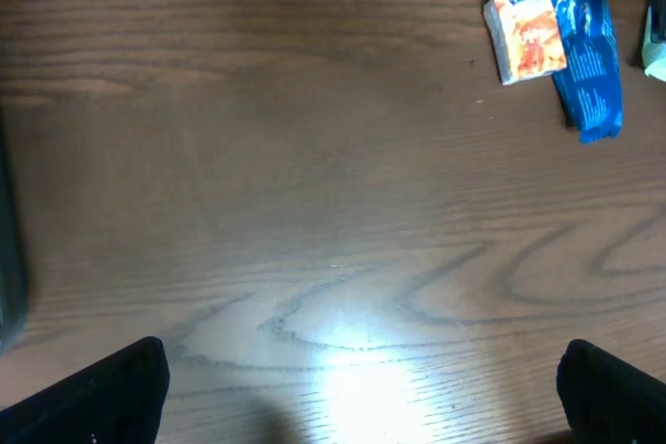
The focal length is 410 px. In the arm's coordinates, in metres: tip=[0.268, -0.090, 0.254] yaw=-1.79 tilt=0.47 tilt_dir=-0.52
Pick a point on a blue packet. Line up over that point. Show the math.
Blue packet: at (587, 83)
Going straight down, the gripper lands at: (312, 251)
Error right in the image: about 0.242 m
Error up in the image: about 0.151 m
Image right, in the arm's axes = (cos(yaw), sin(yaw)) = (cos(-1.79), sin(-1.79)) = (-0.217, -0.976)
Image up, in the arm's axes = (-sin(yaw), cos(yaw)) = (0.976, -0.217)
Move = error right * image right + error up * image up = 0.242 * (-0.217, -0.976) + 0.151 * (0.976, -0.217) = (0.095, -0.269) m
Goal = tip + move = (0.268, -0.090) + (0.095, -0.269) = (0.363, -0.359) m
Distance to move = sqrt(0.095^2 + (-0.269)^2) = 0.285 m
Lined up already (within 0.02 m)? 0.285 >= 0.02, so no
